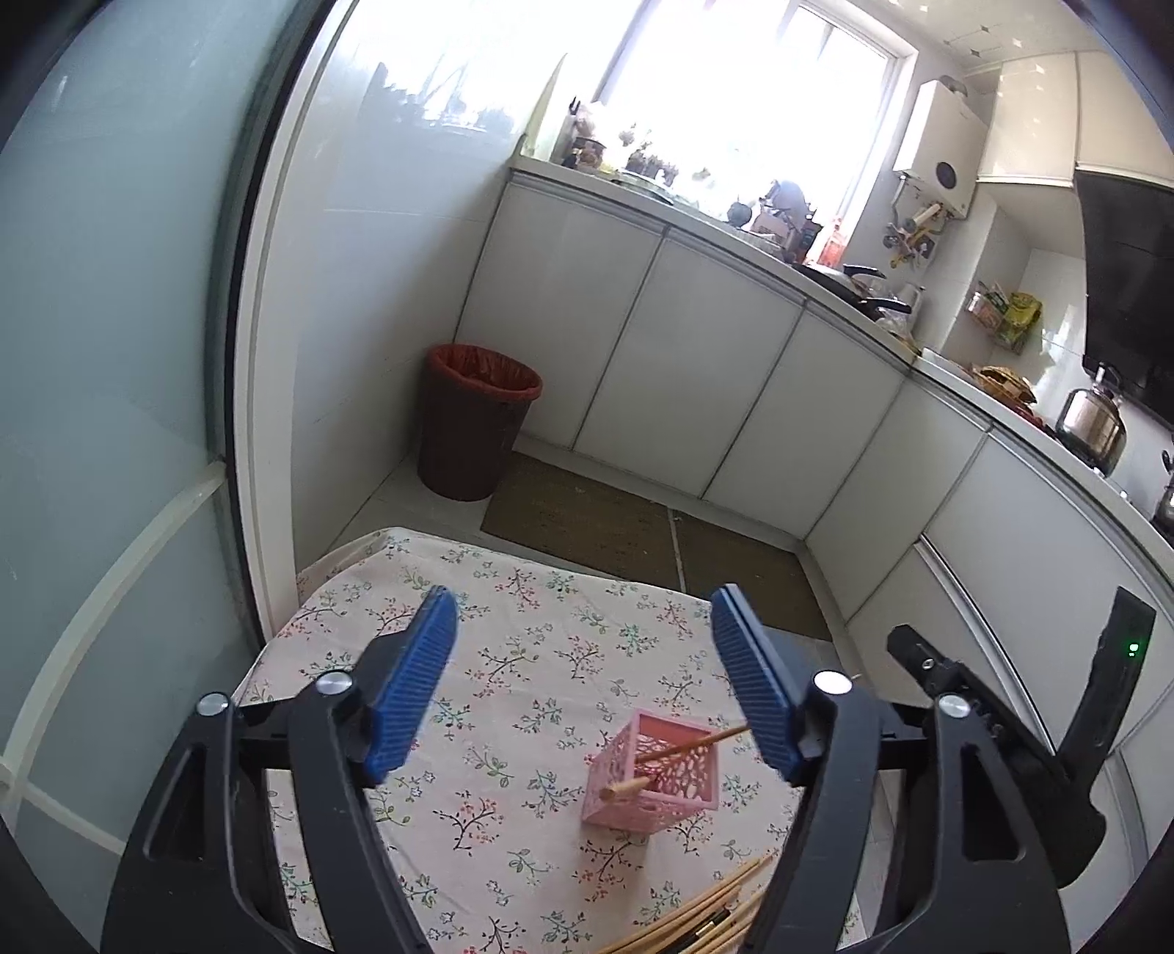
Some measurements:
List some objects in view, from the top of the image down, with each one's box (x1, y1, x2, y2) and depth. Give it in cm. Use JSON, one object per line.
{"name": "black frying pan", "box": [792, 263, 912, 321], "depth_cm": 109.2}
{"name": "brown trash can", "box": [418, 343, 542, 500], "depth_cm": 88.7}
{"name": "brown floor mat", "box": [481, 453, 679, 590], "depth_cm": 113.1}
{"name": "brown floor mat", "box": [674, 513, 831, 641], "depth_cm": 124.0}
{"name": "pink plastic basket", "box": [582, 710, 719, 833], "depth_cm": 30.0}

